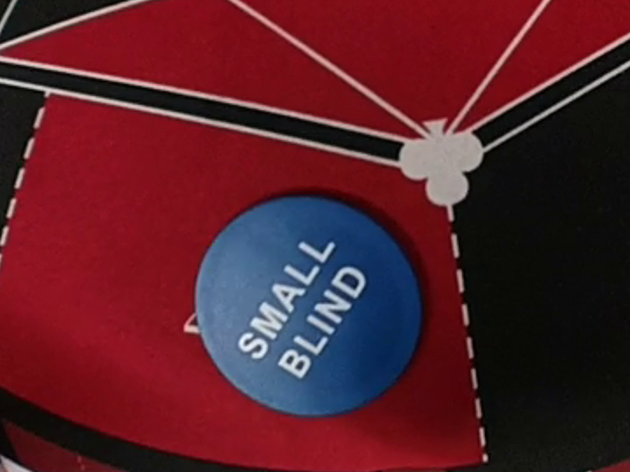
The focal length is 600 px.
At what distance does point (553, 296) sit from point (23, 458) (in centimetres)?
14.7

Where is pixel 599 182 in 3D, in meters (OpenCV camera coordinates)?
(0.058, -0.011, 0.113)

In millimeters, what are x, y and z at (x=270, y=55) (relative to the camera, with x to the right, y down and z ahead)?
(-10, -36, 117)

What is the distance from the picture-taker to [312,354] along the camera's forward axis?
0.125m

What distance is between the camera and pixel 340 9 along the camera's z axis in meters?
0.113

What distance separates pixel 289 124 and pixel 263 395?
5.9cm

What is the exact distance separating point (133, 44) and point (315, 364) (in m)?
0.079

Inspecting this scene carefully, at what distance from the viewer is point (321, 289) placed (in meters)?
0.122

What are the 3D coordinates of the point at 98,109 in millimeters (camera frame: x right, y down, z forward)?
(-48, -28, 125)

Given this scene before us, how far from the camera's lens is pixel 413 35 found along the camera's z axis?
112 millimetres

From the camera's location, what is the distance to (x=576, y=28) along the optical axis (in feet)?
0.351

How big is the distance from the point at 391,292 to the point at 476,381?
29mm

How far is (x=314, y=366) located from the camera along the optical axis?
12.6 centimetres

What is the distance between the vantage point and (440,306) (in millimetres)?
123

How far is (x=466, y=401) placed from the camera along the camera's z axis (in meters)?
0.126

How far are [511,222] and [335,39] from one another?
52 millimetres

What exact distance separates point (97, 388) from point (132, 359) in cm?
1.4

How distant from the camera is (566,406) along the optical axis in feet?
0.405
